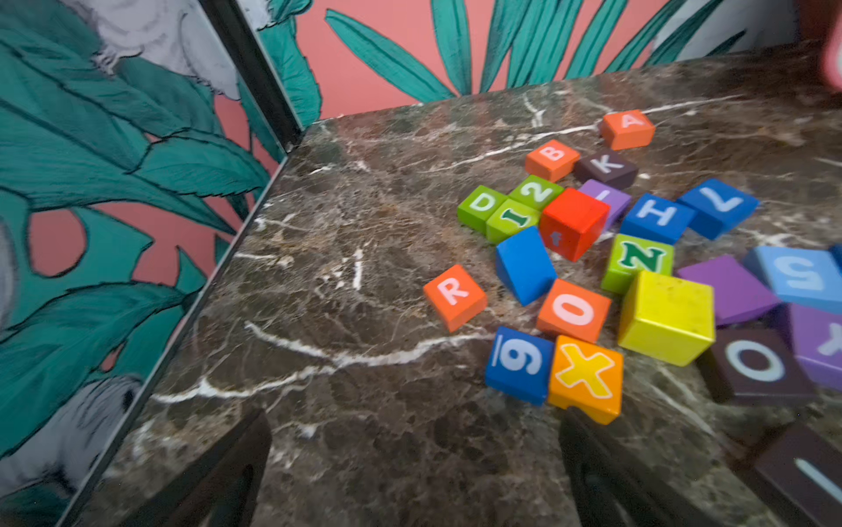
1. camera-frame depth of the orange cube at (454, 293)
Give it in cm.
18.6 centimeters
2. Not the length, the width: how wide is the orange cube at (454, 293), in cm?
3.0 centimeters
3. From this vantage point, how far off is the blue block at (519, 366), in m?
0.152 meters
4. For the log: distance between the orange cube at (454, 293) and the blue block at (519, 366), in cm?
5.4 centimeters
